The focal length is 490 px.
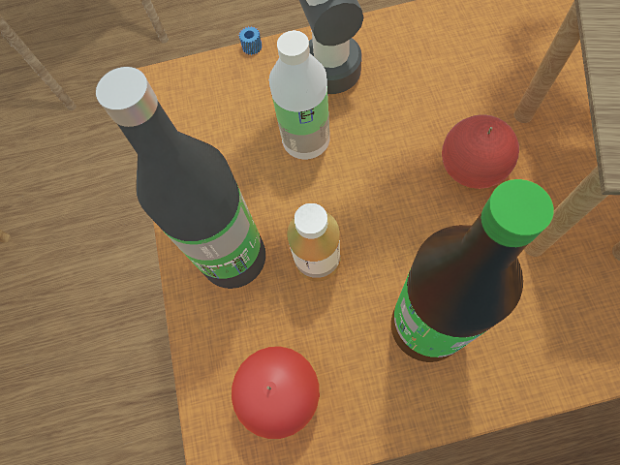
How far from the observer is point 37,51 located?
1690 millimetres

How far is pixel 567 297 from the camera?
1.702 feet

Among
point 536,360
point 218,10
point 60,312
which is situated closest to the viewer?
point 536,360

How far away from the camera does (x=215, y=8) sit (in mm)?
1708

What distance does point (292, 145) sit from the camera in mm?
580

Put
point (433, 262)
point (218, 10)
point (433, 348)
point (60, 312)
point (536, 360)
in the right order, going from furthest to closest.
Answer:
point (218, 10) > point (60, 312) > point (536, 360) > point (433, 348) > point (433, 262)

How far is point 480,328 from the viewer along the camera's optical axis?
33.5 cm

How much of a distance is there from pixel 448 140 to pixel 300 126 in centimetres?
16.2

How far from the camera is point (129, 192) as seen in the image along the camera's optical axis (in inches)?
57.49

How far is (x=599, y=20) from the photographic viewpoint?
0.42 m

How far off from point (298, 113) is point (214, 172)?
0.18m

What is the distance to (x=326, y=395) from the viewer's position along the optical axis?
0.50 meters

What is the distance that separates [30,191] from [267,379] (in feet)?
4.43

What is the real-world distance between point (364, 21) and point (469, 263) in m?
0.49

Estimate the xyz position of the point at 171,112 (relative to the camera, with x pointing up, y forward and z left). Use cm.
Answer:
(15.7, 64.2, 18.1)

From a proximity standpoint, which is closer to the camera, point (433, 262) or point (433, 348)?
point (433, 262)

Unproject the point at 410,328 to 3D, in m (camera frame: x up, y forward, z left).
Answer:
(-0.083, 0.420, -0.086)

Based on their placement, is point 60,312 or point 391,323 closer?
point 391,323

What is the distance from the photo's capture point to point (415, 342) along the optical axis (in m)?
0.44

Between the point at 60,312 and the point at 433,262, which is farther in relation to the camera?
the point at 60,312

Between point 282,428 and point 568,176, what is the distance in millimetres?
425

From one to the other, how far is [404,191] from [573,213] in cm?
19.1

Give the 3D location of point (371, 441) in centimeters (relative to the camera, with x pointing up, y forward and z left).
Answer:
(-20.5, 48.1, -6.0)
